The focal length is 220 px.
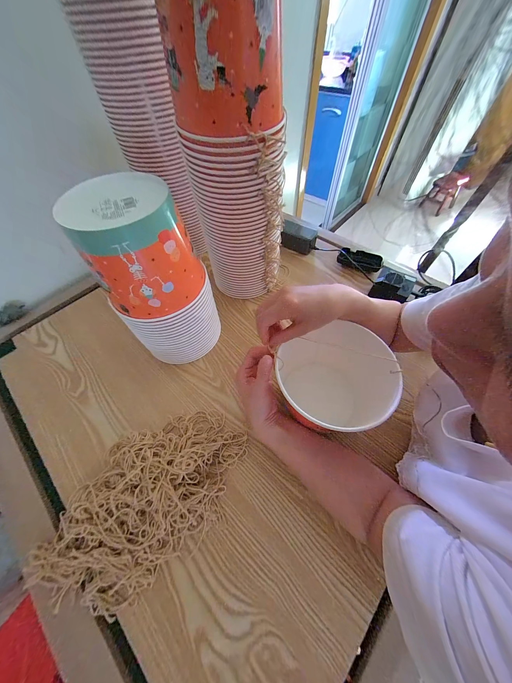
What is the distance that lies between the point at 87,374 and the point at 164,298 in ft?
0.94

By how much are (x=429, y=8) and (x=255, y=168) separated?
2.18m

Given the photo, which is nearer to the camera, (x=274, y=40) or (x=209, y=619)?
(x=274, y=40)

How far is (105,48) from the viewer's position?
0.34 metres

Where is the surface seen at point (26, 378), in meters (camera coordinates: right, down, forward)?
(-0.459, 0.074, 0.437)

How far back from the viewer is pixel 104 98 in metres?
0.40

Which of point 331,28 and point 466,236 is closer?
point 466,236

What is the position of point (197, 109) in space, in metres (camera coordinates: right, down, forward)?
(-0.071, -0.282, 0.266)

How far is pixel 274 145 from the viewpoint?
305mm

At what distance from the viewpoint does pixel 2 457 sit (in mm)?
399

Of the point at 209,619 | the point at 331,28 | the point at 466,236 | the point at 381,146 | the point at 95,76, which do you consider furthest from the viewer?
the point at 381,146

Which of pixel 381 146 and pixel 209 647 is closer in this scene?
pixel 209 647

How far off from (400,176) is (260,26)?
8.482 ft

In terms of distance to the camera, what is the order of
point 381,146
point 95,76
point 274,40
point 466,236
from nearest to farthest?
point 274,40
point 95,76
point 466,236
point 381,146

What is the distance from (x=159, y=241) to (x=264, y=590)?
0.46 metres

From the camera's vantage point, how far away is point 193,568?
290mm

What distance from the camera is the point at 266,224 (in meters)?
0.40

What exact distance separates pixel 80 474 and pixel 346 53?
295.2 cm

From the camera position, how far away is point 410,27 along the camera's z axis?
125.2 centimetres

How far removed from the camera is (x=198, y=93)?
0.25 m

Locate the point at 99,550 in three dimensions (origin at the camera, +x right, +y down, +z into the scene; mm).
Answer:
(-195, 260, 271)

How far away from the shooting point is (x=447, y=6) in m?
1.37

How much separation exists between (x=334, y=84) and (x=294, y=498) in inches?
100.13
